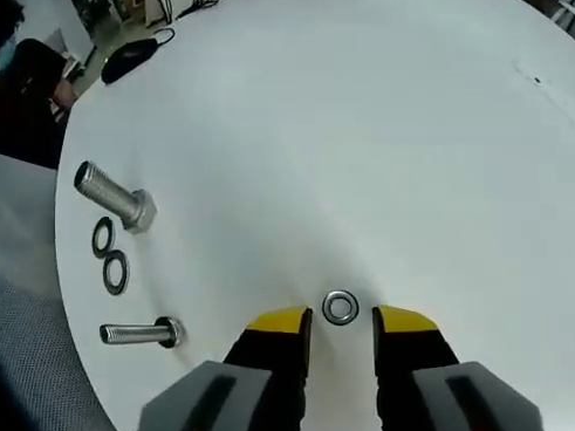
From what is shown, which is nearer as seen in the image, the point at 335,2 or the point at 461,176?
the point at 461,176

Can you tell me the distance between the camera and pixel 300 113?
17.7cm

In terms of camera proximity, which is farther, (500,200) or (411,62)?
(411,62)

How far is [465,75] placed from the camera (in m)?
0.166

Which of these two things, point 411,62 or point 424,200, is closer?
point 424,200

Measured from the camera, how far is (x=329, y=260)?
0.136m

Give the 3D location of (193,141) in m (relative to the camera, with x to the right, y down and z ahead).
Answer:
(-0.079, -0.059, 0.188)

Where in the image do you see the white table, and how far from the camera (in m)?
(385, 96), 0.170 m

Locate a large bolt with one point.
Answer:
[114,196]

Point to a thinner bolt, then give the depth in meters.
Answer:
(142, 333), 0.105 meters

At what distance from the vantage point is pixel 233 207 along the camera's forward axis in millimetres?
159

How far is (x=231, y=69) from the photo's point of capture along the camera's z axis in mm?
216

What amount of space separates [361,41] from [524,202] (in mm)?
218

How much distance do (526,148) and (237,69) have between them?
0.928ft

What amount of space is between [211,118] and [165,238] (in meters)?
0.104

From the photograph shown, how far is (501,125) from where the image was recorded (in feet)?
0.464

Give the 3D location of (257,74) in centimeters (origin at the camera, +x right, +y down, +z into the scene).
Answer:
(-3.4, -13.1, 20.5)

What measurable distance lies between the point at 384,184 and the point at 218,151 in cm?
12.2

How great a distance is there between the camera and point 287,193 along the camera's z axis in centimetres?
15.5

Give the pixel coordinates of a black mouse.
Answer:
(128, 59)

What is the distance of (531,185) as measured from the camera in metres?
0.120
